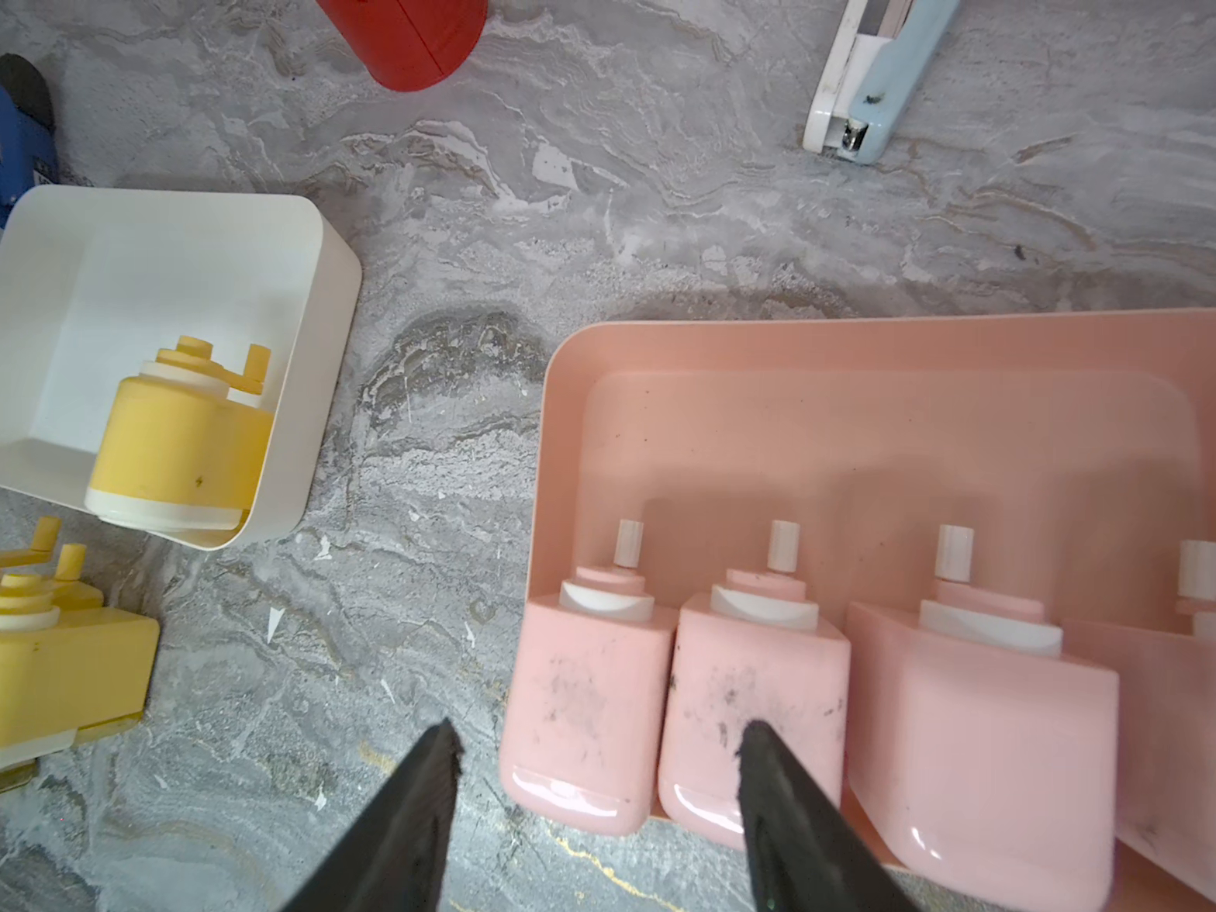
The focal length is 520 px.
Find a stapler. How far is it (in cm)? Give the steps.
Pixel: (892, 33)
Endpoints: (831, 49), (914, 90)
Size in the image = √((914 − 831)² + (90 − 49)²) = 93 px
Real size ≈ 4.1 cm
Distance from the camera = focal length × real size / size in the image = 520 × 4.1 / 93 = 22.9 cm
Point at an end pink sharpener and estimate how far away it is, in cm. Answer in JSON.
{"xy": [980, 719], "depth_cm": 14.2}
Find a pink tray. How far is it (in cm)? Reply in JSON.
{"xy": [1104, 437], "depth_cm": 21.2}
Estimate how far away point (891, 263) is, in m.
0.245
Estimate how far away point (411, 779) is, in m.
0.078
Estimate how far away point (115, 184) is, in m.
0.394
